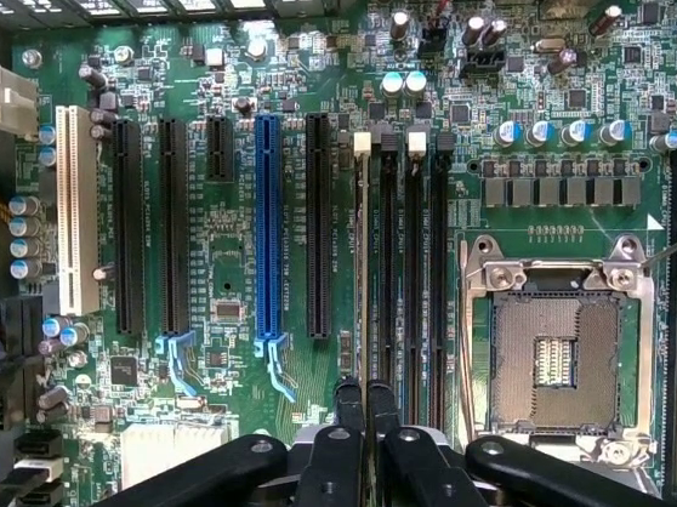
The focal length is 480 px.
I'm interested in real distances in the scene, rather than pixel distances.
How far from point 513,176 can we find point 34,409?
0.226 metres

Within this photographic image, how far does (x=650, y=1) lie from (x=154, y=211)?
21.7 centimetres

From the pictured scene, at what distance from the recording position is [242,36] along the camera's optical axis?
0.198 metres

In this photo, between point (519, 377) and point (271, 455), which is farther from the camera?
point (519, 377)

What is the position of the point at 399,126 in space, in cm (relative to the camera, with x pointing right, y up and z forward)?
(2.5, 5.2, 19.6)

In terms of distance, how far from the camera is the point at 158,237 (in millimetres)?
202

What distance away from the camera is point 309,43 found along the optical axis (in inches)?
7.76

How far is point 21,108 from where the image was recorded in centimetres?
19.2

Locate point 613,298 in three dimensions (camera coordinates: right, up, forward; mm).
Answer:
(109, -18, 192)

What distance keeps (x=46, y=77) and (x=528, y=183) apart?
8.19 inches

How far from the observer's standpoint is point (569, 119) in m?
0.193

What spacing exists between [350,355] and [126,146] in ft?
0.418

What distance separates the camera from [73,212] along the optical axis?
0.621ft

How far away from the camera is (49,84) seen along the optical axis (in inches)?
7.95

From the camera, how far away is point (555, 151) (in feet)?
0.634

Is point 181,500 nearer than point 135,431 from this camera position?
Yes

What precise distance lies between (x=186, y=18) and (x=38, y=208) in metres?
0.104

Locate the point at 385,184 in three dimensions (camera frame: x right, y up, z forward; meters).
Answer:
(0.019, 0.028, 0.194)

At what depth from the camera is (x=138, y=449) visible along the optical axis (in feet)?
0.653

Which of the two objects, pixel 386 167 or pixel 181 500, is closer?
pixel 181 500

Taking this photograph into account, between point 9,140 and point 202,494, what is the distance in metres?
0.193
